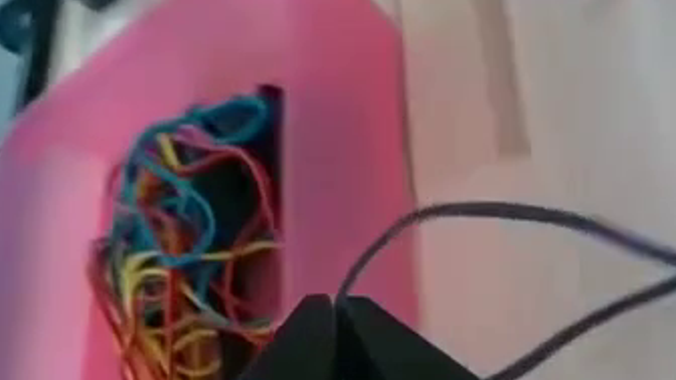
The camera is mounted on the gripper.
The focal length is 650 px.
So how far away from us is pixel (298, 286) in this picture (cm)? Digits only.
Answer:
17.3
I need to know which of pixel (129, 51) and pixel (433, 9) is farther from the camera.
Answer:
pixel (129, 51)
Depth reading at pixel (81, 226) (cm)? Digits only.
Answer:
39.4
